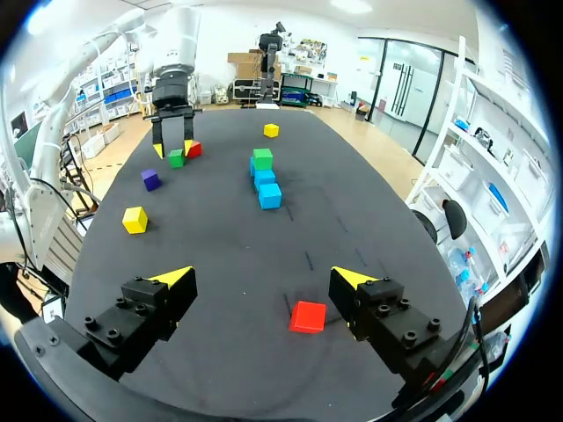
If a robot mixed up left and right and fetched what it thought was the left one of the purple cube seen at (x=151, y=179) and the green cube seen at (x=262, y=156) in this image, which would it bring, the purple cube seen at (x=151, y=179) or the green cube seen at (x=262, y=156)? the green cube
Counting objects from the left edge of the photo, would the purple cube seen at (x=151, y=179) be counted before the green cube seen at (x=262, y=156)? yes
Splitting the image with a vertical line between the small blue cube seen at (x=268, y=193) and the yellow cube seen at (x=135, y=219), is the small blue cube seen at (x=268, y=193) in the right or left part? right
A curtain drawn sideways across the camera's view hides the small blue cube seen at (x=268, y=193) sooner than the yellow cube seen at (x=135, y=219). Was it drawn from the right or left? right
